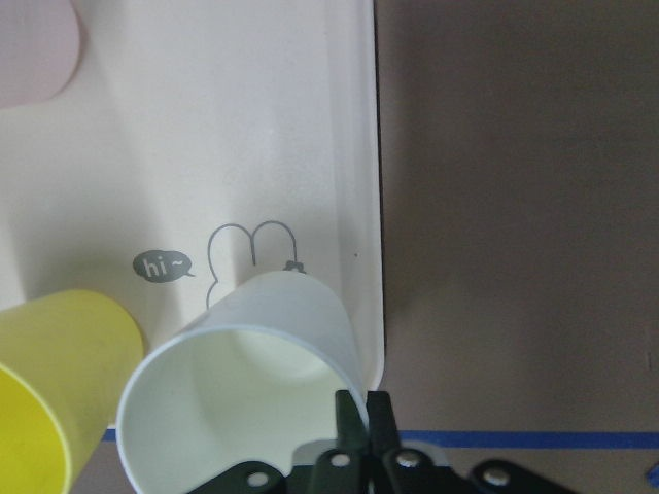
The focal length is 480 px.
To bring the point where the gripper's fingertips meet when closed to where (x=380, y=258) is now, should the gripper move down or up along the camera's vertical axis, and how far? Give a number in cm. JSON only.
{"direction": "up", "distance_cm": 5.2}

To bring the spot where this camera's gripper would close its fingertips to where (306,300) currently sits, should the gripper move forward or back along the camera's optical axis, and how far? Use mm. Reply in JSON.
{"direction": "forward", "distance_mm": 20}

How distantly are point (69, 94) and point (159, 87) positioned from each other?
0.04m

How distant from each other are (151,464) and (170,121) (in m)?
0.16

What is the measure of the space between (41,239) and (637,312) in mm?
315

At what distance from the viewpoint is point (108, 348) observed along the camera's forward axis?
0.722 feet

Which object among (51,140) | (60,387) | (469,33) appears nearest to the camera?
(60,387)

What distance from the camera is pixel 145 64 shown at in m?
0.23

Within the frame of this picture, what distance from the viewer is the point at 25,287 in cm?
26.3

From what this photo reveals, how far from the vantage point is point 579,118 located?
224 mm

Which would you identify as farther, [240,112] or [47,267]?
[47,267]

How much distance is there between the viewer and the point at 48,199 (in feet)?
0.82

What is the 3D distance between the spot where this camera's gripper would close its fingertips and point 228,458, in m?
0.06

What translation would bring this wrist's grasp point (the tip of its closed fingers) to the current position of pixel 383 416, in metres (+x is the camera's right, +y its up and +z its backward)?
(0.003, 0.009, 0.022)

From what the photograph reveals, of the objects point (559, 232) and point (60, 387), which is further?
point (559, 232)

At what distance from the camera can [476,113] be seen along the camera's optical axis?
0.23 metres

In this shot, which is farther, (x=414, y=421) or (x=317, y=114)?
(x=414, y=421)

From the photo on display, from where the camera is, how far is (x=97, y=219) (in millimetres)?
251

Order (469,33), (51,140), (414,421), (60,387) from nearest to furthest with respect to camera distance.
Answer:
(60,387)
(469,33)
(51,140)
(414,421)

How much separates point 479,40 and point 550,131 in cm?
5.4

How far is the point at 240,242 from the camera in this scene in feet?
0.82

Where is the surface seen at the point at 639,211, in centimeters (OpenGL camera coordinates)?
(15.0, 1.8, -23.2)

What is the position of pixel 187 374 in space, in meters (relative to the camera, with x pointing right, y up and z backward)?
(-0.055, -0.047, -0.181)

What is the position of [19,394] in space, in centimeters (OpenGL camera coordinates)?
(-13.8, -6.4, -20.9)

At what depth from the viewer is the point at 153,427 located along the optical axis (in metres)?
0.16

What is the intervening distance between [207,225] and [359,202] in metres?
0.08

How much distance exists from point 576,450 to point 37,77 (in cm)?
33.9
